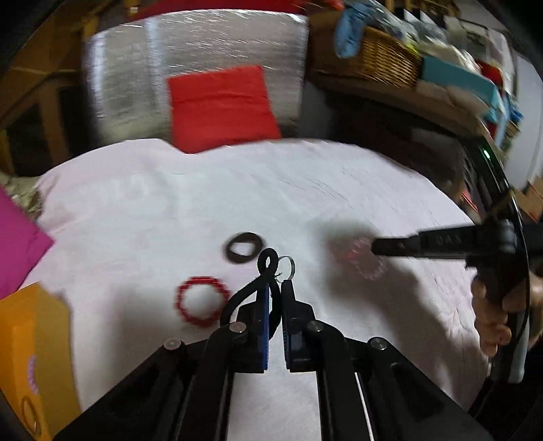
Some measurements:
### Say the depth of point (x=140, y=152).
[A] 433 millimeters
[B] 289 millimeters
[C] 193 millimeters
[A]

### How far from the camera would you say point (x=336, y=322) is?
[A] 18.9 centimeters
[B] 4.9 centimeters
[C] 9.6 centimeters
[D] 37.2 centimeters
[A]

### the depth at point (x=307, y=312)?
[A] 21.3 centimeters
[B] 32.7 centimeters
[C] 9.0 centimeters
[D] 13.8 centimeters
[C]

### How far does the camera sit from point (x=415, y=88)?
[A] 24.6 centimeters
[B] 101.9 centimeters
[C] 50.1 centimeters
[C]

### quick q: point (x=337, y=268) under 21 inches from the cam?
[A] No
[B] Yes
[B]

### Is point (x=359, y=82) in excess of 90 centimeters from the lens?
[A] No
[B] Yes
[A]

